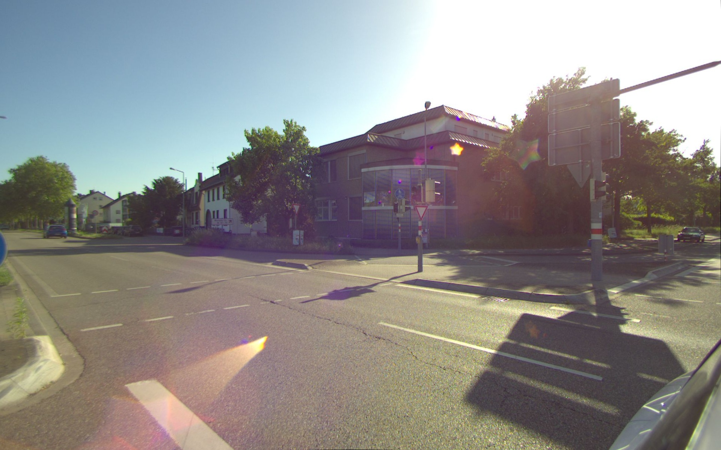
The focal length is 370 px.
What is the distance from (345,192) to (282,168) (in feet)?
21.4

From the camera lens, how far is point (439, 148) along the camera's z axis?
109 ft

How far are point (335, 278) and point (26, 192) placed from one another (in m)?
90.9

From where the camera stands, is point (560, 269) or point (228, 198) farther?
point (228, 198)

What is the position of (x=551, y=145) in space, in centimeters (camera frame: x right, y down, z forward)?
(646, -238, 1227)

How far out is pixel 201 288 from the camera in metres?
8.61

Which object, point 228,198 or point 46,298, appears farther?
point 228,198

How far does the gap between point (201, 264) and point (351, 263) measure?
557 cm

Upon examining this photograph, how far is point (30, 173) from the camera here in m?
74.3

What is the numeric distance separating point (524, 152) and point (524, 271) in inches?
644

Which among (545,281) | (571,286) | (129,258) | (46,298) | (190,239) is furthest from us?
(190,239)

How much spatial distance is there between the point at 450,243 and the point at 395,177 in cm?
895

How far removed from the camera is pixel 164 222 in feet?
205

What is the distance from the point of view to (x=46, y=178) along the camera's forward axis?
77.0 m

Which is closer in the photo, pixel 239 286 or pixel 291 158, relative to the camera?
pixel 239 286

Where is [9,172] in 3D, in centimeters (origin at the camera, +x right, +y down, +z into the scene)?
(-6958, -935, 7494)

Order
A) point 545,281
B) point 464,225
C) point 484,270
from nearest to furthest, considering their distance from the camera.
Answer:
point 545,281 → point 484,270 → point 464,225

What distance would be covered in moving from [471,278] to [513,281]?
3.38 ft

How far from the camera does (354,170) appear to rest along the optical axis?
1357 inches

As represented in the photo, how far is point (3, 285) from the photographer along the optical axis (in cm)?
823

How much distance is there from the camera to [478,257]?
1807 centimetres

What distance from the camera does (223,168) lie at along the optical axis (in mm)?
49811

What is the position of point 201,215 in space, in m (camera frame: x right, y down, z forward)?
(-23.90, -0.78, 57.68)
